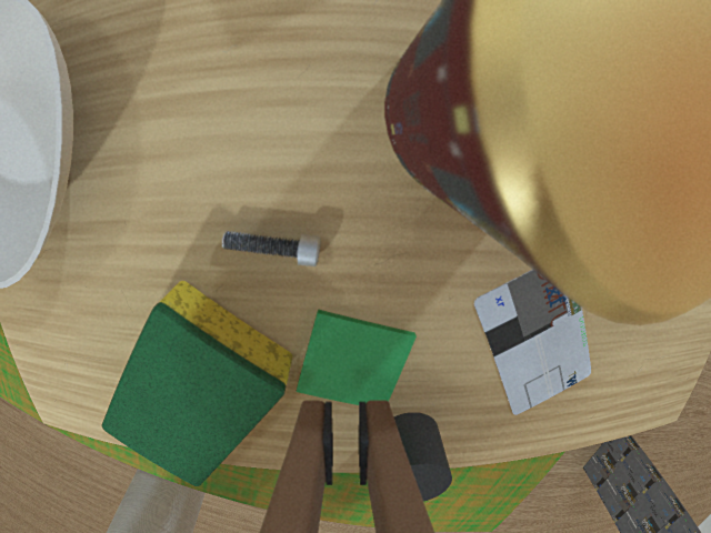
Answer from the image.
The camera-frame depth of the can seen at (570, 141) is 1.4 inches.
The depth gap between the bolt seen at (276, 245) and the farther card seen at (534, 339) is 1.1 inches.
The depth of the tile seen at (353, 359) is 6.6 inches.
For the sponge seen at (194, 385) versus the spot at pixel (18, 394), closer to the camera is the sponge seen at (194, 385).
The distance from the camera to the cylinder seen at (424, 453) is 6.2 inches.
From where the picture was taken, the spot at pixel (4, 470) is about 50.5 inches away.
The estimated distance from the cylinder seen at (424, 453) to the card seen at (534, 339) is 3.1 inches.
